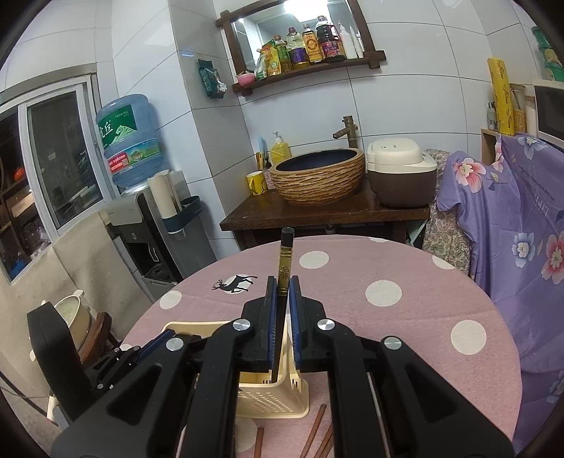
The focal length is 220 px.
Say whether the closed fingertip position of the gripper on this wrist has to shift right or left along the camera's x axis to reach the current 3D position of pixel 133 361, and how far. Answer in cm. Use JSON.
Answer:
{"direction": "left", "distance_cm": 14.2}

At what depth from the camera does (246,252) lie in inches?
24.04

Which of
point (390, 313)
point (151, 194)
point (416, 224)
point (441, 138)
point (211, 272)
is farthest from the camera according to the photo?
point (441, 138)

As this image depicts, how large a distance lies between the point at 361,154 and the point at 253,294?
61.0 cm

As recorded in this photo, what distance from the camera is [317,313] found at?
87 millimetres

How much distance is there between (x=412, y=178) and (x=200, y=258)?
0.939 metres

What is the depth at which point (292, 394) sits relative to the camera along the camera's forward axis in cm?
15.7

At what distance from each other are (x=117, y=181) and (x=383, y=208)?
3.423 ft

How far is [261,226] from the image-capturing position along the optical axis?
2.644ft

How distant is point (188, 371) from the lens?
0.055 m

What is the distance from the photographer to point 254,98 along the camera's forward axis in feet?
3.269

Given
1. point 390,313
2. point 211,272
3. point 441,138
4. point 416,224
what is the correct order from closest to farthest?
point 390,313 < point 211,272 < point 416,224 < point 441,138

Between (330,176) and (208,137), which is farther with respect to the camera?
(208,137)

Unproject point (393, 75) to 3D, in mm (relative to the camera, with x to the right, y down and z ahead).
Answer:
(519, -709, 727)

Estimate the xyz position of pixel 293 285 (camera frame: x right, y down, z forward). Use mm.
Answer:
(6, 31, 113)

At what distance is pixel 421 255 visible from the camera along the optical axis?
409 mm

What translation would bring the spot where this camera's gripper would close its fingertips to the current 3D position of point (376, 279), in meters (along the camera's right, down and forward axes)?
(0.186, 0.067, 0.263)

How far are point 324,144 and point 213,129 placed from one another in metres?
0.539

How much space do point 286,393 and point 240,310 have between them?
11.16 inches

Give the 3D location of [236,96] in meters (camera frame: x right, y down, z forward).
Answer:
(-0.247, -0.707, 0.998)

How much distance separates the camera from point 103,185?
0.790 m

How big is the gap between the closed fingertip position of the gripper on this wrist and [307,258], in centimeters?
39.3

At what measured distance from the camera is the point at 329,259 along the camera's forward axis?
0.493m

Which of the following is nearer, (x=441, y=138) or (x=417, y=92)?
(x=417, y=92)

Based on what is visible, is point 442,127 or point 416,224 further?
point 442,127

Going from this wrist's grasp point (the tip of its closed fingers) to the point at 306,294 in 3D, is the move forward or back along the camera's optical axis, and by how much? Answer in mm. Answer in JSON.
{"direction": "forward", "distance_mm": 286}
